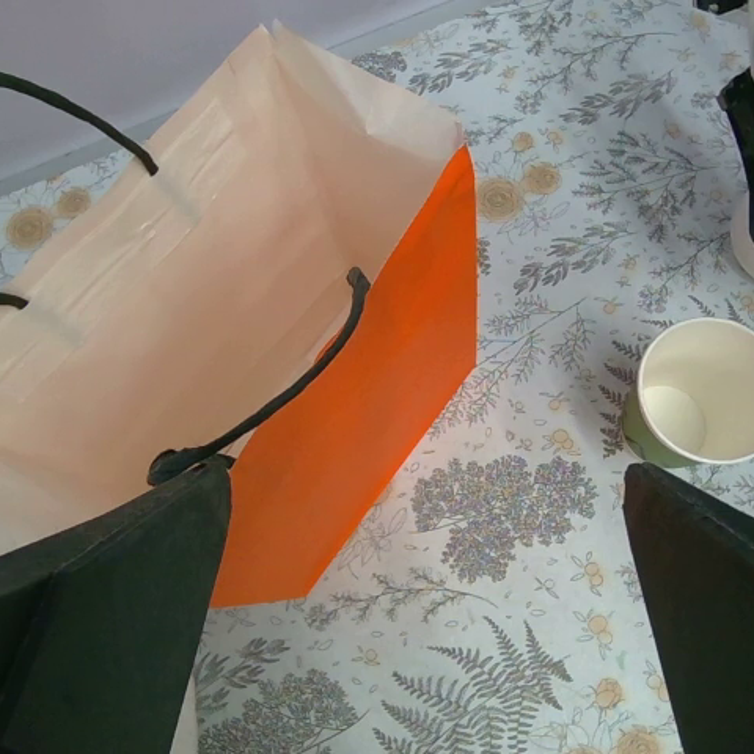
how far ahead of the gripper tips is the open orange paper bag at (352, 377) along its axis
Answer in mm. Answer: About 96 mm.
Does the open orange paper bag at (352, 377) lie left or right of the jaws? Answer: The answer is left.
